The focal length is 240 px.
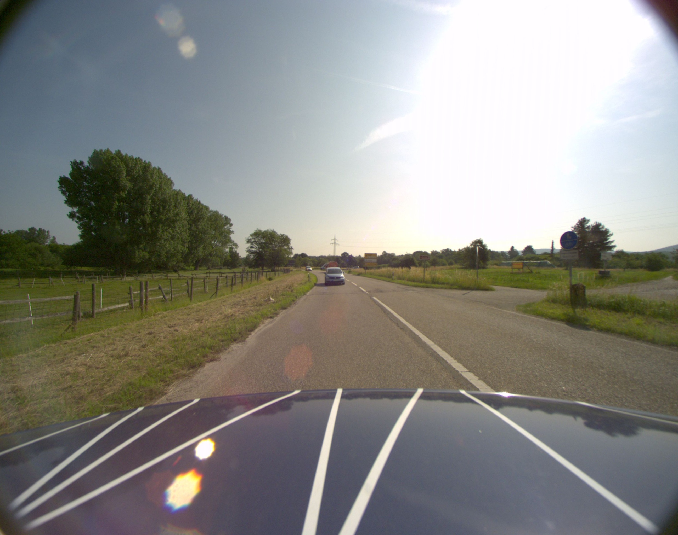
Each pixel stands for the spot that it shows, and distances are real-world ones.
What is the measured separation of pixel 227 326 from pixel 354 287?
12072 millimetres

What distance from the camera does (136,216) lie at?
66999 mm

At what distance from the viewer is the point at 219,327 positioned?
22.1 ft

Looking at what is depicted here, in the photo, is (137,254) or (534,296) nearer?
(534,296)

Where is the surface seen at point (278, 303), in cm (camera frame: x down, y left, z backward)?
(142, 263, -1016)

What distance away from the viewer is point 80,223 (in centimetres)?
5781

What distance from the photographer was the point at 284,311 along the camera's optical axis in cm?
901

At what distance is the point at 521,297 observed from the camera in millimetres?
11129

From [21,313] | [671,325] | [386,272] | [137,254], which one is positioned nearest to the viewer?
[671,325]

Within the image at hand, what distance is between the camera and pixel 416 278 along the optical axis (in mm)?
20902

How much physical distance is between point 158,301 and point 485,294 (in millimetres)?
21811

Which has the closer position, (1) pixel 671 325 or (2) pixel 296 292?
(1) pixel 671 325

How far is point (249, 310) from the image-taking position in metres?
8.99

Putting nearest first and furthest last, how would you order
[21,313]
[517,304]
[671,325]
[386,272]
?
1. [671,325]
2. [517,304]
3. [21,313]
4. [386,272]

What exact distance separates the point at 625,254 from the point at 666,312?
81.5 metres

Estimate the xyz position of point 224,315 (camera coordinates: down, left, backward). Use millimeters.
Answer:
(1569, 3984, -8146)

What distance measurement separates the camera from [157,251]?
67.4 meters

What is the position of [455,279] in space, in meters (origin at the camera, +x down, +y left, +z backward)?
(0.64, -7.80, -16.16)

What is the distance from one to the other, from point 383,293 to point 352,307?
4810 millimetres

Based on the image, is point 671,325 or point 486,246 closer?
point 671,325

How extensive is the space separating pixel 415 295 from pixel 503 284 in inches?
339

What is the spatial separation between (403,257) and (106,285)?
53.8 meters

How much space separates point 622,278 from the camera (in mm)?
16554
